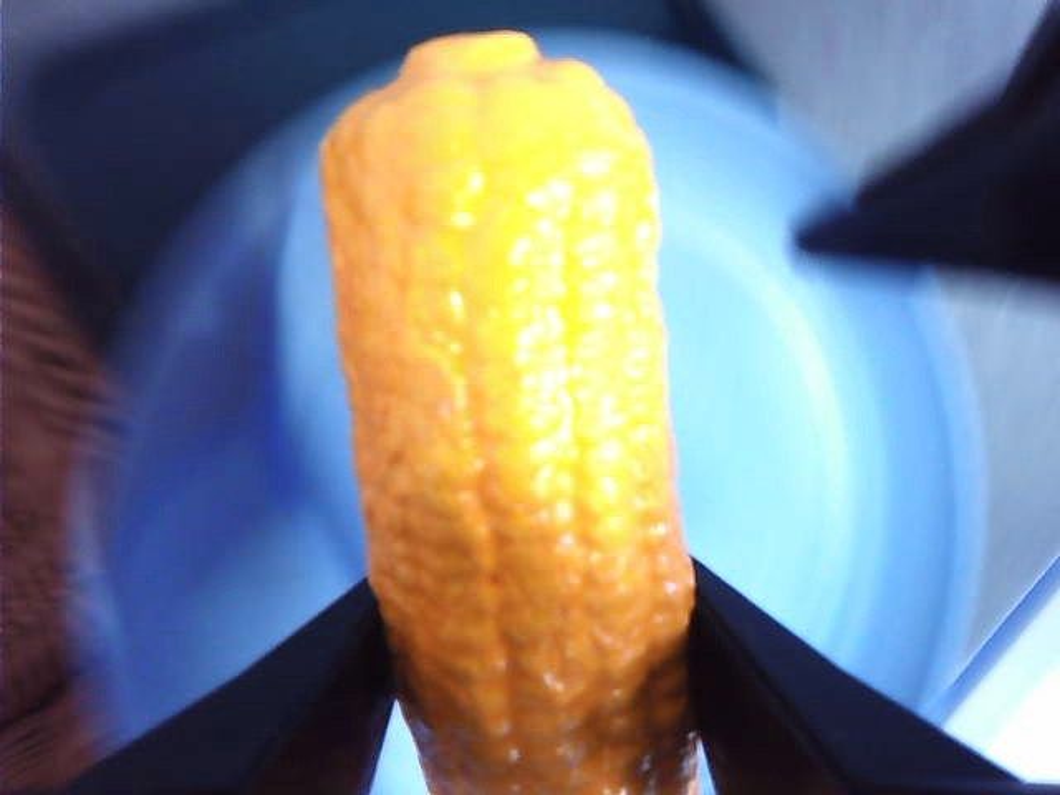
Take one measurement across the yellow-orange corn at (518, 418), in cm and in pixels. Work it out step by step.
True size ~ 4.0 cm
Endpoints: (354, 434), (666, 405)
Size in pixels = sqrt((666 - 354)**2 + (434 - 405)**2) = 313 px
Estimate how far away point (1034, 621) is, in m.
0.329
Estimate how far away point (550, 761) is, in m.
0.095
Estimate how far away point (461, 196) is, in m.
0.083
